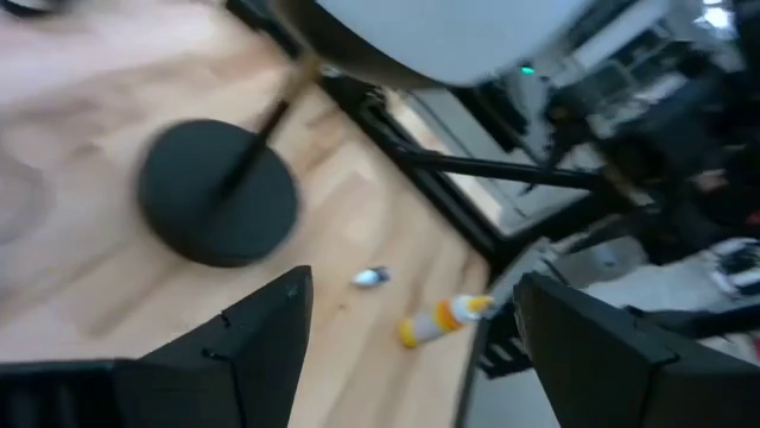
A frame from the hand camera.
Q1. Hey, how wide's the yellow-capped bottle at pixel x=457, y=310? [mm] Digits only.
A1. 32

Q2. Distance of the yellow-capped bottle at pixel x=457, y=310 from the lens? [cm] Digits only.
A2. 39.1

